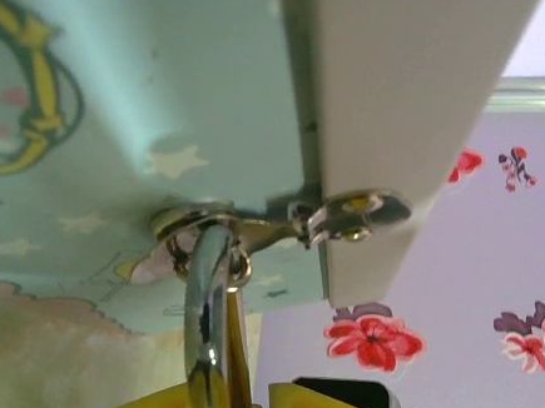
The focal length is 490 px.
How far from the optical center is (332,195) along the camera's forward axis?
7.2 centimetres

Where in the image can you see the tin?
[84, 75]

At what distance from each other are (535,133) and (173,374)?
0.648 meters

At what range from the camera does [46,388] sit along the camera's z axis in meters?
0.154

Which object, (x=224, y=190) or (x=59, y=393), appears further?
(x=59, y=393)

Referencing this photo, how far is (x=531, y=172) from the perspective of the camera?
2.296ft

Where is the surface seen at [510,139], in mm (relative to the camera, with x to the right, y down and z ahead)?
(335, -90, 724)

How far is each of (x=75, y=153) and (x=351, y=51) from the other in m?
0.033

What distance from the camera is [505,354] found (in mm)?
603

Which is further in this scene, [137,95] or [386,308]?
[386,308]

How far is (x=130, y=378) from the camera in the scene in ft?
0.722

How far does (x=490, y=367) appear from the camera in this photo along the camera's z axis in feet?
1.963

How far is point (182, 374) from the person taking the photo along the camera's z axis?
29.2 centimetres

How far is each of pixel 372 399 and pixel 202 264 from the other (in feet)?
0.500

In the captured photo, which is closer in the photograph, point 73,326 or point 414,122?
point 414,122

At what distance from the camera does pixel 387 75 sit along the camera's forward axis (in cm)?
5.2

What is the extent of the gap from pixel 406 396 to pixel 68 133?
0.617 meters

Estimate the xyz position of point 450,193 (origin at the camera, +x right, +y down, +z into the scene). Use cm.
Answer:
(24.4, -1.4, 69.9)

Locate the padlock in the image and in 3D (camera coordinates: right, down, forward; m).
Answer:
(206,327), at (-0.008, 0.015, 0.060)
